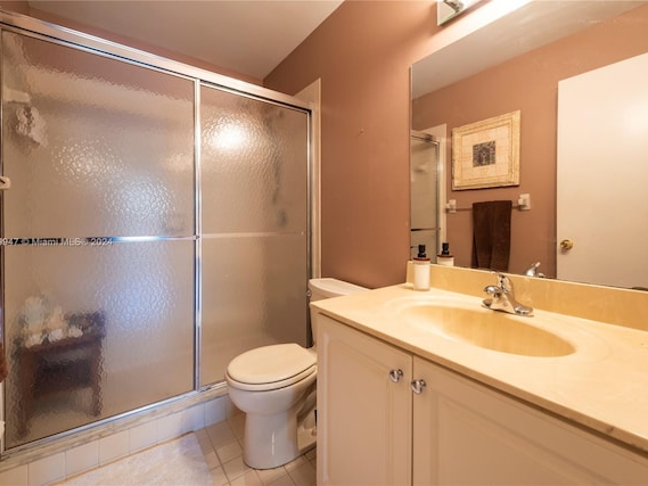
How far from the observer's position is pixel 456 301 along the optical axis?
1051 mm

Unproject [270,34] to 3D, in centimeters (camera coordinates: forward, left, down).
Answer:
(196, 36, -144)

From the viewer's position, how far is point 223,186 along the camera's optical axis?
170 centimetres

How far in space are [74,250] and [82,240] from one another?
0.06m

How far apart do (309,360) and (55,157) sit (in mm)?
1466

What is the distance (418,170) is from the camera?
130cm

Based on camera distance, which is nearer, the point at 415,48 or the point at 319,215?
the point at 415,48

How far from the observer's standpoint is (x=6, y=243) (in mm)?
1198

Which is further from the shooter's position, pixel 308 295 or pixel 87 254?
pixel 308 295

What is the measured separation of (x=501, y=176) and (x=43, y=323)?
2.03m

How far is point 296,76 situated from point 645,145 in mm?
1988

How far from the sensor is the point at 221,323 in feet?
5.66

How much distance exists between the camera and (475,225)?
3.67 ft

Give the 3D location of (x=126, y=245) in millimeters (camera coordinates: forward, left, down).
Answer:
(1448, 987, 11)

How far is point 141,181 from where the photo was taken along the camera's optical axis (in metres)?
1.46

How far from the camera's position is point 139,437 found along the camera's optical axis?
1.45 metres

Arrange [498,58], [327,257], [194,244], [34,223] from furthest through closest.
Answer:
[327,257]
[194,244]
[34,223]
[498,58]

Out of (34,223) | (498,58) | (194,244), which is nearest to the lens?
(498,58)

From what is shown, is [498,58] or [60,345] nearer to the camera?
[498,58]

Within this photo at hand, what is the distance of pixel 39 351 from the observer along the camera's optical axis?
4.24 feet

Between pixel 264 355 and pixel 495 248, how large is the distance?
3.79ft

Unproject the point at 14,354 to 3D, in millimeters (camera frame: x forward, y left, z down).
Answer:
(1240, 1315, 475)

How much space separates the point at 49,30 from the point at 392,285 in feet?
6.22
